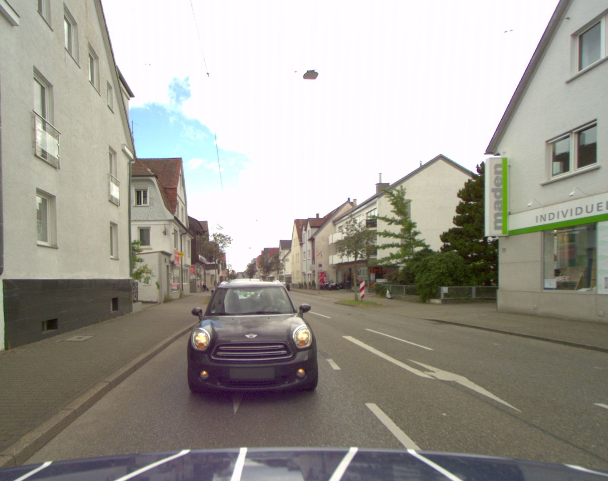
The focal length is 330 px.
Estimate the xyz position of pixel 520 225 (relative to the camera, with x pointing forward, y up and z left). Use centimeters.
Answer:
(1435, 40, -798)

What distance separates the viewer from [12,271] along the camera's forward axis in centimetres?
595

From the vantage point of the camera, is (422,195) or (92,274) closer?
(92,274)

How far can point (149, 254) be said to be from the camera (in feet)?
65.7

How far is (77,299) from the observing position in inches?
337

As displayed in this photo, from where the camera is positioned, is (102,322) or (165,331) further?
(102,322)

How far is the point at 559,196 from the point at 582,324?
428 cm

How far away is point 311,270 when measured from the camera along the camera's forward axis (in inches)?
1957

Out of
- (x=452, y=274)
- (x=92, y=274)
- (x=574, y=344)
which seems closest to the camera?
(x=574, y=344)

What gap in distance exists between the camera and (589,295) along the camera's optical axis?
40.3ft

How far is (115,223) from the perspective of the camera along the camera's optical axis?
12.0 m

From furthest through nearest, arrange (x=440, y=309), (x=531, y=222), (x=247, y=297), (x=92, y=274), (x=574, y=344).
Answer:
(x=440, y=309) → (x=531, y=222) → (x=92, y=274) → (x=574, y=344) → (x=247, y=297)

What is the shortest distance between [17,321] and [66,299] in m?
2.03

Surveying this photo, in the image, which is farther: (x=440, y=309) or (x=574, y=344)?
(x=440, y=309)

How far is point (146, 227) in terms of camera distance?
22.5 metres

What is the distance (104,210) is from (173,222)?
12464 mm

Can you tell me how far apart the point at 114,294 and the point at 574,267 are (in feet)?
55.4

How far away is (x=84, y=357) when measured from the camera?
5.83 metres

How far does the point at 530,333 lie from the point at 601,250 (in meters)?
3.49

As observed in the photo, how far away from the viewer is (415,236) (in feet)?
91.5

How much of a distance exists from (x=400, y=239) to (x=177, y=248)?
2056cm

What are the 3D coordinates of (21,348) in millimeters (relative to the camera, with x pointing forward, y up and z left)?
(5922, -2307, 6190)

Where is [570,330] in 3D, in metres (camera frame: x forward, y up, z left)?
(10.76, -2.71, -7.50)
